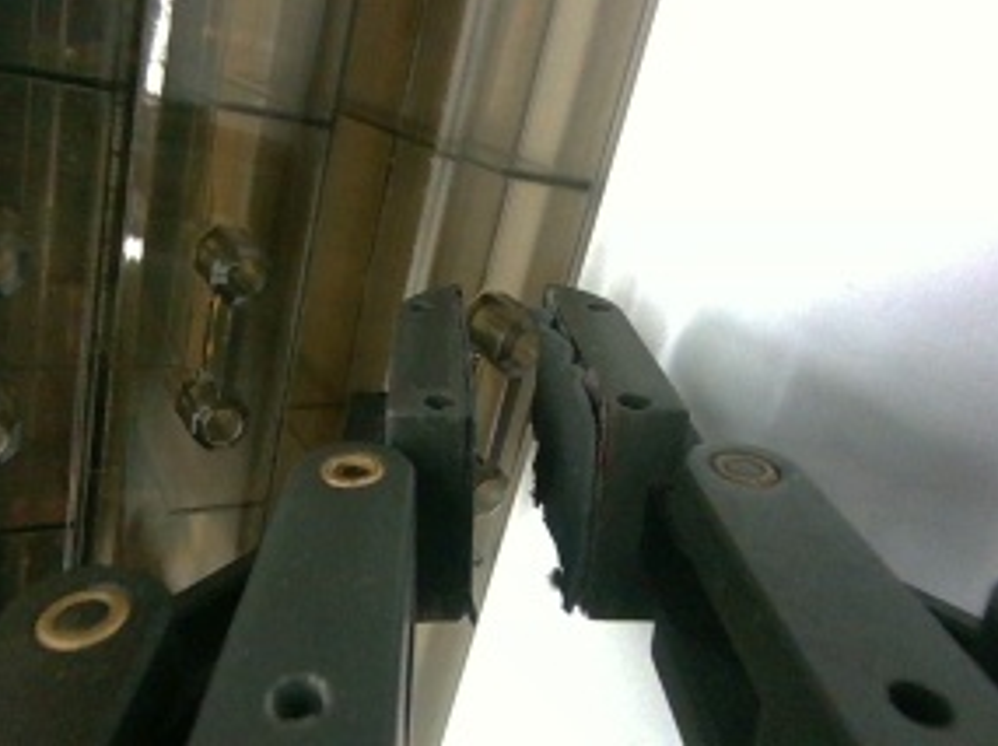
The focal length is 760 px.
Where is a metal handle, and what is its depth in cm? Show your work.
Position in the image: (225, 253)
Edge pixels: (207, 446), (235, 227)
Size in pixels = √((235 − 207)² + (446 − 227)²) = 221 px
Physical size ≈ 3.1 cm
Distance = focal length × physical size / size in pixels = 760 × 3.1 / 221 = 10.7 cm
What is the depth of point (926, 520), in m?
0.088
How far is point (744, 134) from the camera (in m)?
0.107
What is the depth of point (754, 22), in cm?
10.4
